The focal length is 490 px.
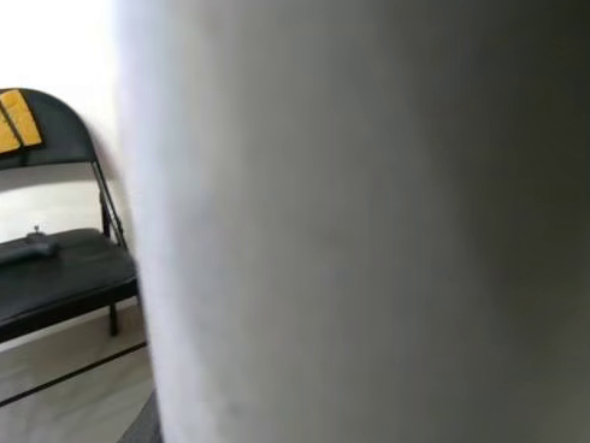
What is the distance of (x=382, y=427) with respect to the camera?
0.045 m

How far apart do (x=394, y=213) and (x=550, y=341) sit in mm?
18

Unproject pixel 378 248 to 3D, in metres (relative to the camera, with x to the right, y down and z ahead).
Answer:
(0.007, 0.002, 0.040)

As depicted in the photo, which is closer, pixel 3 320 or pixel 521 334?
pixel 521 334

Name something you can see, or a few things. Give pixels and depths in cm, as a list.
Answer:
- leg (396,249): 4.0 cm

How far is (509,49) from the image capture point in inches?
1.35

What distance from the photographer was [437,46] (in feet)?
0.114

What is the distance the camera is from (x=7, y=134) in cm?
107.1

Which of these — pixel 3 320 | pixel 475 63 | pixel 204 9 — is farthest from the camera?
pixel 3 320

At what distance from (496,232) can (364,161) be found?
0.012 m

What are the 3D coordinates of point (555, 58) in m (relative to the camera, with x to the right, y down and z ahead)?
(0.018, -0.011, 0.034)

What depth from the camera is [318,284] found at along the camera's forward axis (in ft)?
0.139

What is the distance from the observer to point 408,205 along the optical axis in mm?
38

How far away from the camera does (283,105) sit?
0.038m

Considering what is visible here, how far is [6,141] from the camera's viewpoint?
3.510 feet

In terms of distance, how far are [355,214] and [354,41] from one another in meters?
0.013

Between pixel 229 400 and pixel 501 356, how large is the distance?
0.085 ft

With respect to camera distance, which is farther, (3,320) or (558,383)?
(3,320)
